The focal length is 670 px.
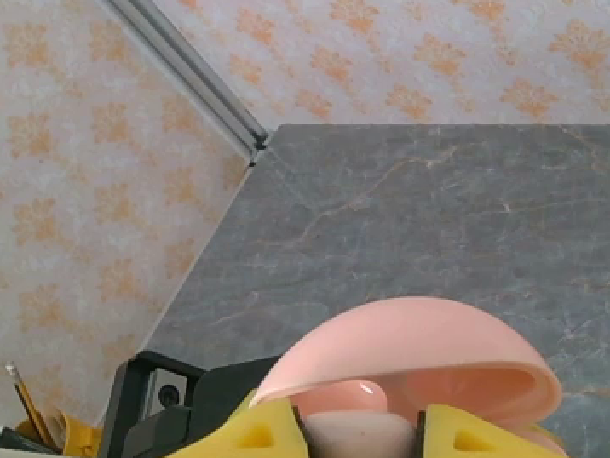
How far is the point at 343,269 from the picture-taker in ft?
2.21

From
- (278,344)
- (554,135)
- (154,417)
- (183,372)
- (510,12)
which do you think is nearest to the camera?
(154,417)

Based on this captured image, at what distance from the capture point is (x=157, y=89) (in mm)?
848

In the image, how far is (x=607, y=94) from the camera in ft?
1.84

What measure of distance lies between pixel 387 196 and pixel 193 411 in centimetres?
58.0

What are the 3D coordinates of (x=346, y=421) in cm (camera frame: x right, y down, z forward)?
(0.5, 2.4, 8.5)

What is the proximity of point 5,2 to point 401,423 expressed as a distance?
749 millimetres

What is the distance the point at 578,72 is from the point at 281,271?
36.2 cm

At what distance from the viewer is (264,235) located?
77.7 cm

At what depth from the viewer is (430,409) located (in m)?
0.09

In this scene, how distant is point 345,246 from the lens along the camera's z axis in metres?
0.69

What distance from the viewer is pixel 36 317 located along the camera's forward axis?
772 mm

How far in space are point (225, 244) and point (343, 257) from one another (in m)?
0.18

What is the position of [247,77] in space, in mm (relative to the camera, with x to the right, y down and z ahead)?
(-71, -191, 838)

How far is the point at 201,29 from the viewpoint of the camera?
31.40 inches

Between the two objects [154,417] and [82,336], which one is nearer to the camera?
[154,417]

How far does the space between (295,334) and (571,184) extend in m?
0.30

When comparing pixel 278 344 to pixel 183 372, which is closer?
pixel 183 372

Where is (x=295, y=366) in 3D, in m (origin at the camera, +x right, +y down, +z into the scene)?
(-0.001, 0.020, 0.101)

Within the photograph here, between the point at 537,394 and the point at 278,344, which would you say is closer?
the point at 537,394

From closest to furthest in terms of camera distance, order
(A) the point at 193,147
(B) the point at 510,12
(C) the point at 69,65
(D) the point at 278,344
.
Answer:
(B) the point at 510,12 < (D) the point at 278,344 < (C) the point at 69,65 < (A) the point at 193,147

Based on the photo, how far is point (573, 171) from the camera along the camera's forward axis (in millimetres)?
583

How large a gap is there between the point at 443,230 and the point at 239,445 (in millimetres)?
567
